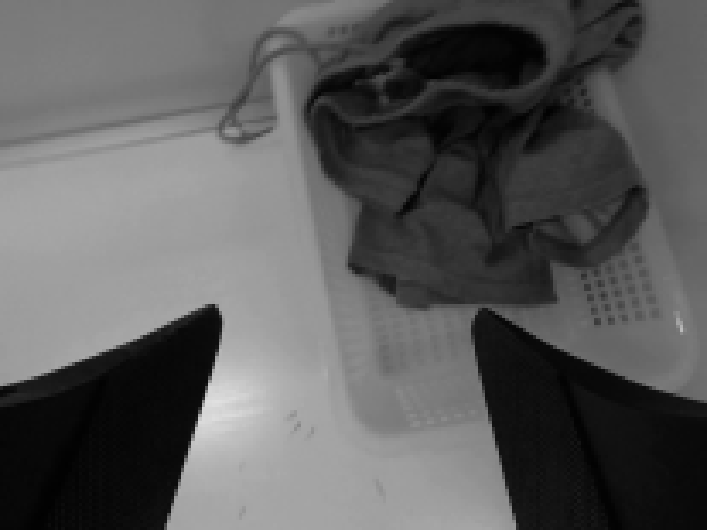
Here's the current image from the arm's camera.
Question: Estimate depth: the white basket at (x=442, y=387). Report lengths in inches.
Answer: Looks like 15.6 inches.

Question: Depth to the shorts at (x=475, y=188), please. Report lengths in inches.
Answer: Approximately 15.9 inches.

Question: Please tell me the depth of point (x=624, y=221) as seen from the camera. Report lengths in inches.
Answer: 13.0 inches.

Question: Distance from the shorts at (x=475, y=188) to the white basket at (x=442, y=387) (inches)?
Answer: My estimate is 7.3 inches.

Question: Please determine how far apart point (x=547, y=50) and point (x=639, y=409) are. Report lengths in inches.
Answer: ~9.6 inches

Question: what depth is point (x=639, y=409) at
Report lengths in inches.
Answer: Around 2.6 inches.

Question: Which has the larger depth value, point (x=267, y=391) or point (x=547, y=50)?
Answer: That's point (x=267, y=391).

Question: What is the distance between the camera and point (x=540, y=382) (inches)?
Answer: 3.7 inches from the camera.

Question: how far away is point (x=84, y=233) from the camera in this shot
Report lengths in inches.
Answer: Looks like 16.5 inches.

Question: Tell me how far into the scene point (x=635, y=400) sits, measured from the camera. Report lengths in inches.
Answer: 2.9 inches from the camera.

